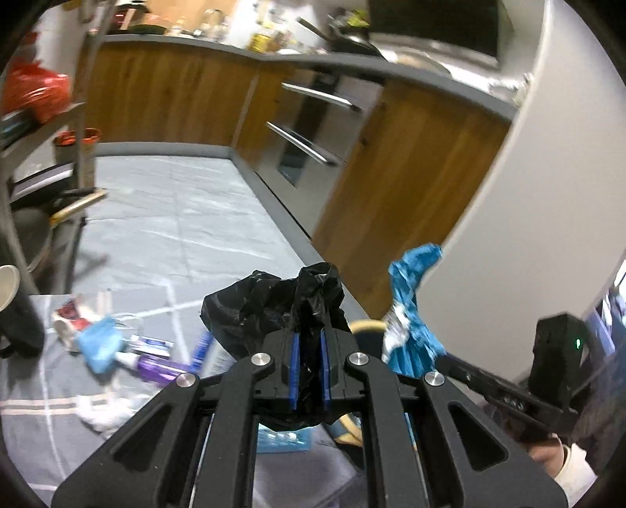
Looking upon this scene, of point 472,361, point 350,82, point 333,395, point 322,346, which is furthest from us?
point 350,82

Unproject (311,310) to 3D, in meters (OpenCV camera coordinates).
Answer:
(0.001, 0.026, 0.112)

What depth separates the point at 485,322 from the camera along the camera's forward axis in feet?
1.105

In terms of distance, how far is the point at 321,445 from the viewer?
0.821 ft

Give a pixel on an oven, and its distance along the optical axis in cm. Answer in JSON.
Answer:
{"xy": [313, 132], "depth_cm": 83.3}

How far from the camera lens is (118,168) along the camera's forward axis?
3.149 ft

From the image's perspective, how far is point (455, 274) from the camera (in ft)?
1.266

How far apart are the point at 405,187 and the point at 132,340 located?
657 mm

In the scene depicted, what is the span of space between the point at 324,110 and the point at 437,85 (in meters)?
0.450

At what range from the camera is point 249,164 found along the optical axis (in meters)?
1.288

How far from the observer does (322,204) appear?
0.822 meters

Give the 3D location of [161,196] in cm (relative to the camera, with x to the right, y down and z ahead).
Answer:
(-68.4, -27.6, 93.5)

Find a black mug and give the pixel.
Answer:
(16,309)

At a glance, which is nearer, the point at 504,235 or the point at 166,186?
the point at 504,235

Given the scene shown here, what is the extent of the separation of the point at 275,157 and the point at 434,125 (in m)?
0.773

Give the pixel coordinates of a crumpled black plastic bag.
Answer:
(270, 304)

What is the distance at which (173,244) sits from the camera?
75.0 cm

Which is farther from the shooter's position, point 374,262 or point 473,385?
point 374,262

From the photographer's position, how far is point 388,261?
630 mm

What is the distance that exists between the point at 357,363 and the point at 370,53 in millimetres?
1335
